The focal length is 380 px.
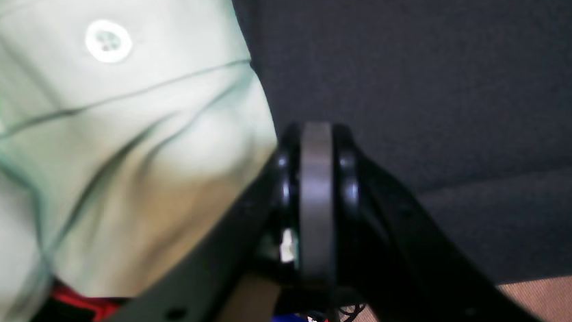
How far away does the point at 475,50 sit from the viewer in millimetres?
159

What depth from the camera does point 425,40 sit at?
0.16 meters

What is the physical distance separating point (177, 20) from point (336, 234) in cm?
10.8

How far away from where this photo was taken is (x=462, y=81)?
16.2 centimetres

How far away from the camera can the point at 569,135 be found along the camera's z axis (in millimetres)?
159

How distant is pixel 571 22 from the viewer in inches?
5.95

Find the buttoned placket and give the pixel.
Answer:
(107,40)

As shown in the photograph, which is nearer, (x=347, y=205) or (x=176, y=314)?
(x=176, y=314)

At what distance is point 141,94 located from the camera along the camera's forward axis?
0.15 meters

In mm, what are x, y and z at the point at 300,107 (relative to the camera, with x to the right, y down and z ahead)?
(7, -24, 175)

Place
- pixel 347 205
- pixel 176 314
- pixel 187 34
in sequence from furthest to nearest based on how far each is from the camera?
pixel 187 34 → pixel 347 205 → pixel 176 314

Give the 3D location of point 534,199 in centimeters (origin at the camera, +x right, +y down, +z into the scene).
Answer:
(11.7, 1.8, 16.6)

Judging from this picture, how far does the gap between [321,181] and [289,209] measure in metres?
0.01

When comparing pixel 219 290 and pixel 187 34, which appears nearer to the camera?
pixel 219 290

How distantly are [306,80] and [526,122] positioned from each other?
0.10 metres

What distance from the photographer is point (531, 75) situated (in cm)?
15.7

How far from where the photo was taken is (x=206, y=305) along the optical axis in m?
0.06

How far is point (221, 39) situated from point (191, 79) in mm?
20
